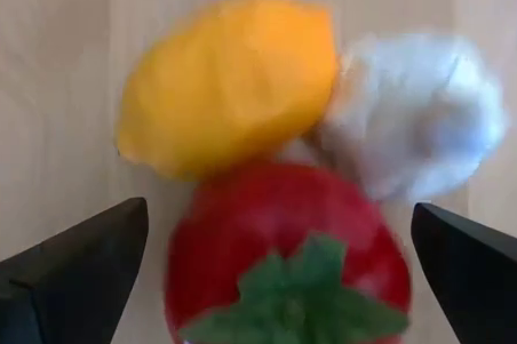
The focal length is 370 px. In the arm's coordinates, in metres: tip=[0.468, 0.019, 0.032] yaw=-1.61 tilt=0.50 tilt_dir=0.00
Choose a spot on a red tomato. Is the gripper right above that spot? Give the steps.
Red tomato: at (288, 264)
Spot straight below the gripper: (287, 215)
Gap right in the image ≈ -0.002 m
Gap up in the image ≈ -0.010 m
Image right, in the arm's axes = (cos(yaw), sin(yaw)) = (cos(-1.61), sin(-1.61)) = (-0.039, -0.999)
Image up, in the arm's axes = (-sin(yaw), cos(yaw)) = (0.999, -0.039)
Move = gap right × image right + gap up × image up = -0.002 × (-0.039, -0.999) + (-0.010) × (0.999, -0.039) = (-0.010, 0.002) m
New position = tip + move = (0.468, 0.019) + (-0.010, 0.002) = (0.458, 0.021) m
Length of the move = √((-0.010)² + 0.002²) = 0.010 m
Lined up (within 0.02 m)? 0.010 < 0.02, so yes
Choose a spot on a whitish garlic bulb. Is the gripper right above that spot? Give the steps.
Whitish garlic bulb: at (414, 116)
Spot straight below the gripper: (287, 215)
Gap right in the image ≈ 0.035 m
Gap up in the image ≈ 0.026 m
Image right, in the arm's axes = (cos(yaw), sin(yaw)) = (cos(-1.61), sin(-1.61)) = (-0.039, -0.999)
Image up, in the arm's axes = (-sin(yaw), cos(yaw)) = (0.999, -0.039)
Move = gap right × image right + gap up × image up = 0.035 × (-0.039, -0.999) + 0.026 × (0.999, -0.039) = (0.025, -0.036) m
New position = tip + move = (0.468, 0.019) + (0.025, -0.036) = (0.493, -0.017) m
Length of the move = √(0.025² + (-0.036)²) = 0.044 m
Lined up (within 0.02 m)? 0.044 ≥ 0.02, so no
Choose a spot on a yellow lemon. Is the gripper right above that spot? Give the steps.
Yellow lemon: at (227, 81)
Spot straight below the gripper: (287, 215)
Gap right in the image ≈ -0.016 m
Gap up in the image ≈ 0.035 m
Image right, in the arm's axes = (cos(yaw), sin(yaw)) = (cos(-1.61), sin(-1.61)) = (-0.039, -0.999)
Image up, in the arm's axes = (-sin(yaw), cos(yaw)) = (0.999, -0.039)
Move = gap right × image right + gap up × image up = -0.016 × (-0.039, -0.999) + 0.035 × (0.999, -0.039) = (0.036, 0.015) m
New position = tip + move = (0.468, 0.019) + (0.036, 0.015) = (0.504, 0.034) m
Length of the move = √(0.036² + 0.015²) = 0.039 m
Lined up (within 0.02 m)? 0.039 ≥ 0.02, so no
